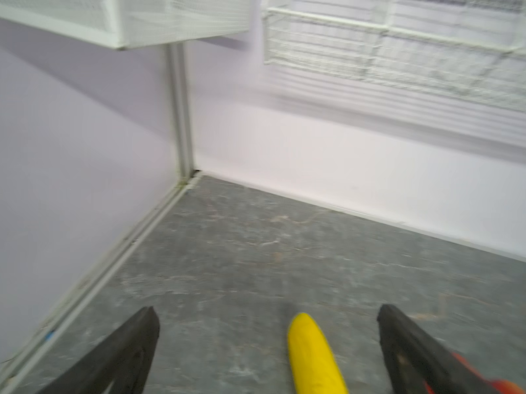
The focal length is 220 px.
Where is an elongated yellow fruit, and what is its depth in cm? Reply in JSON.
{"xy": [317, 375], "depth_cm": 22.3}
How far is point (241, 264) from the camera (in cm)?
36.4
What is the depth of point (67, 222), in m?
0.315
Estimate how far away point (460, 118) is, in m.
0.381
